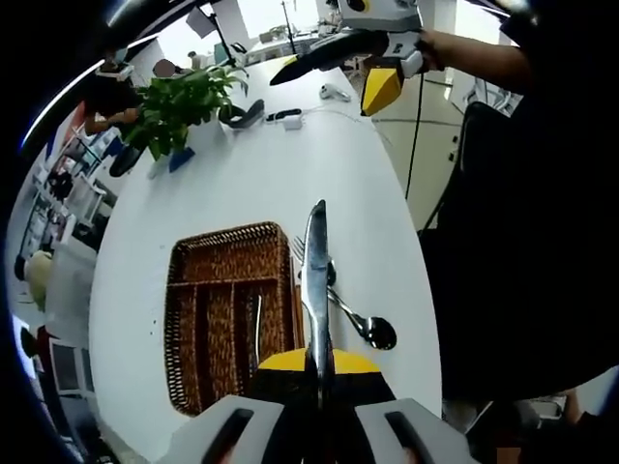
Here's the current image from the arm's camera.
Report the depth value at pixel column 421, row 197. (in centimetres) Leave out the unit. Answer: 122.5
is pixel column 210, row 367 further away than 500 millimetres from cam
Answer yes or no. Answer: no
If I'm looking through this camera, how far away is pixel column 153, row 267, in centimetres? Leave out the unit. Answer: 40.2
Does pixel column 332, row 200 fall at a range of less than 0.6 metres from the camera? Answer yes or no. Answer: yes
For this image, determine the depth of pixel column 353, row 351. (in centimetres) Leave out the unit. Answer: 28.9
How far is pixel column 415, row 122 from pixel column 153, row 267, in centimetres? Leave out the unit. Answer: 220.5
